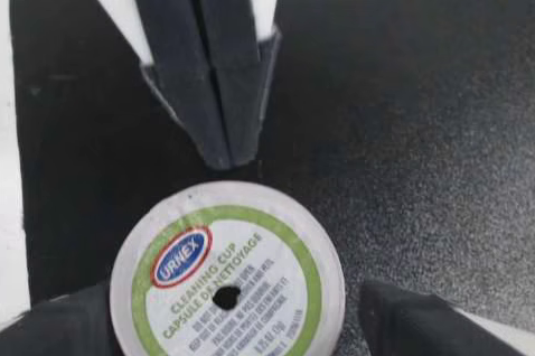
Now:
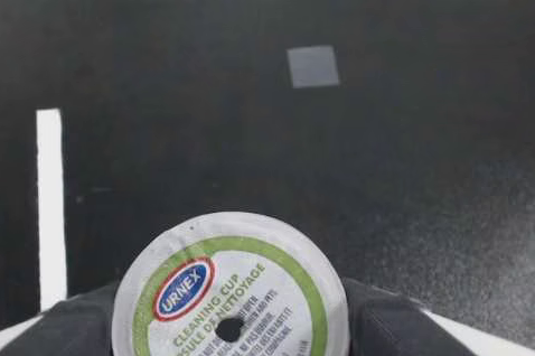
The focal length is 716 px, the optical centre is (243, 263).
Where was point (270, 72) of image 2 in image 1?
out of view
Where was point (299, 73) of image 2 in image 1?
out of view
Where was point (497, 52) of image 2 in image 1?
out of view
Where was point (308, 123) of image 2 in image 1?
out of view
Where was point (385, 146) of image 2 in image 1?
[440, 15]
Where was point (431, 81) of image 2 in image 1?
out of view
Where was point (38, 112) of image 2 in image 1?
out of view
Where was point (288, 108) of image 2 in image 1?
out of view
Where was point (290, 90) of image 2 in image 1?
out of view
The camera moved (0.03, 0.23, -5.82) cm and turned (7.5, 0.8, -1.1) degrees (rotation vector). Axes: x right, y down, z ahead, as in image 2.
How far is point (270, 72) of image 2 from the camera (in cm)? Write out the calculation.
In image 1: out of view, so can't triangulate
Estimated depth ≈ 26.7 cm
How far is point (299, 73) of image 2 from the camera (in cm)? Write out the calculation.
In image 1: out of view, so can't triangulate
Estimated depth ≈ 26.8 cm
